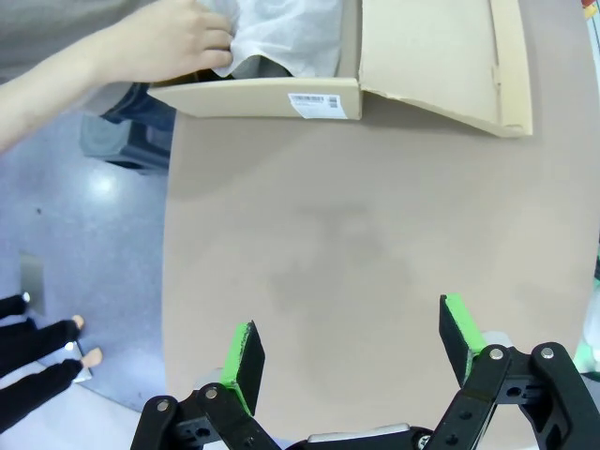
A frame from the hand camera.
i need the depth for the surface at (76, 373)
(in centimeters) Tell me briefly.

Close to 141.5 cm.

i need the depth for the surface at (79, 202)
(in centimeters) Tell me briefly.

Close to 147.9 cm.

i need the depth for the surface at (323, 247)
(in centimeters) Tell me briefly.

Close to 40.0 cm.

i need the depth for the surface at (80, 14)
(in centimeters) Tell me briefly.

Close to 26.7 cm.

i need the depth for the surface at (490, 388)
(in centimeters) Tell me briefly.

Close to 7.5 cm.

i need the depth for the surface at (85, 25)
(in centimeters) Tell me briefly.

Close to 28.5 cm.

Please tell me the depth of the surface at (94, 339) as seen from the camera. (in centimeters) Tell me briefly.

Roughly 153.6 cm from the viewpoint.

